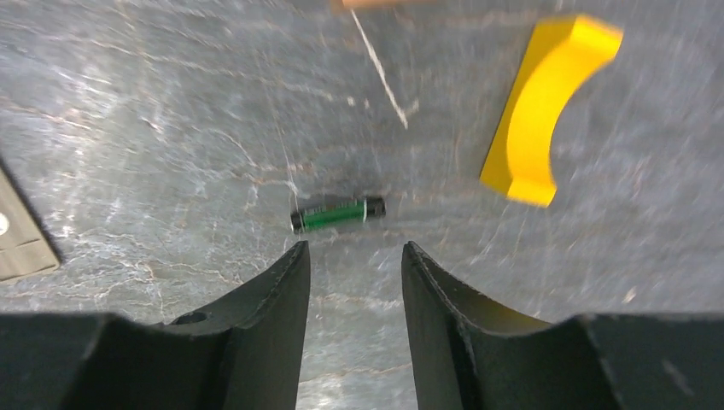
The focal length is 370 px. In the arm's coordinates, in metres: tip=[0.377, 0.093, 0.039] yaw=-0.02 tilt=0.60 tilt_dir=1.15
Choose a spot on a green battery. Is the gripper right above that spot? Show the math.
Green battery: at (336, 213)
Spot straight below the gripper: (343, 225)
Offset right in the image ≈ -0.003 m
Offset up in the image ≈ 0.007 m
Image right, in the arm's axes = (cos(yaw), sin(yaw)) = (cos(-0.02), sin(-0.02)) = (1.000, -0.020)
Image up, in the arm's axes = (-sin(yaw), cos(yaw)) = (0.020, 1.000)
Move = offset right × image right + offset up × image up = -0.003 × (1.000, -0.020) + 0.007 × (0.020, 1.000) = (-0.003, 0.007) m
Target = tip + move = (0.377, 0.093) + (-0.003, 0.007) = (0.374, 0.100) m
Length of the move = √((-0.003)² + 0.007²) = 0.008 m
Lined up (within 0.02 m)? 0.008 < 0.02, so yes
